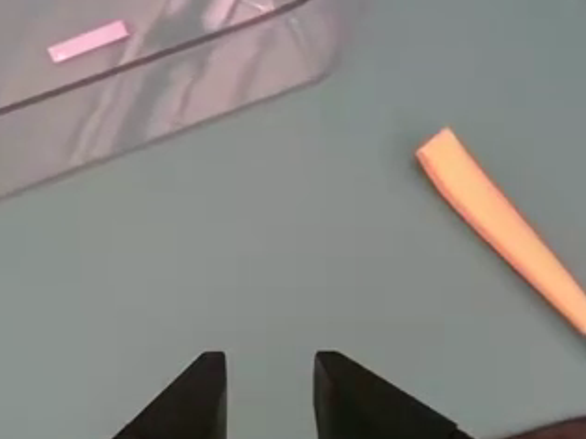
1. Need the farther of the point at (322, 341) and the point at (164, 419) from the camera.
The point at (322, 341)
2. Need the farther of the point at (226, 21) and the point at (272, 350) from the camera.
The point at (226, 21)
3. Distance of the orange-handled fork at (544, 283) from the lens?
27.6 cm
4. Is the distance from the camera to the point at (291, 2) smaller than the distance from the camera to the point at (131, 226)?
Nope
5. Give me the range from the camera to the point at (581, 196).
30.1 cm
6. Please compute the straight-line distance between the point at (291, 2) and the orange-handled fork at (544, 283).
17.9 cm
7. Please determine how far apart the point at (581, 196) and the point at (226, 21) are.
18.9 cm
